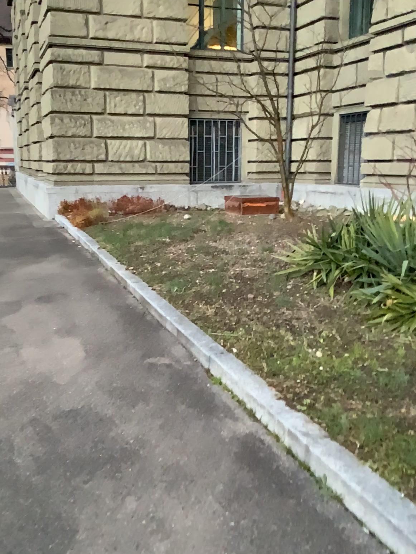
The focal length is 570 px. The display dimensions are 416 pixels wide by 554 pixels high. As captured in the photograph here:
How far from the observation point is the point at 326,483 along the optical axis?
97.8 inches

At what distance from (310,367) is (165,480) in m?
1.39

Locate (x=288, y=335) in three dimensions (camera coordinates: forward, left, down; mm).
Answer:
(4252, -600, 434)

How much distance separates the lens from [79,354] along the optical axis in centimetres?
414

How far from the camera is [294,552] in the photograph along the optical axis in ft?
7.10

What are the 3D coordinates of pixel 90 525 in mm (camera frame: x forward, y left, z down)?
(2277, 468, 989)

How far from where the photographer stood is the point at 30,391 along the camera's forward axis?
351cm

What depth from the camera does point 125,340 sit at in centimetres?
442

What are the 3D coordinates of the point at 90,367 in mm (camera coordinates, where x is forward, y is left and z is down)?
(3893, 807, 622)

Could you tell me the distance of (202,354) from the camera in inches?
154

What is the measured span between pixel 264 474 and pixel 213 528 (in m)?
0.45

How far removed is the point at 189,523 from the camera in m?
2.31

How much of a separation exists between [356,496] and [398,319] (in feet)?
7.70

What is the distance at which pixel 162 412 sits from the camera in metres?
3.24

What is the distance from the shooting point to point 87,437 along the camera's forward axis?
9.71 ft
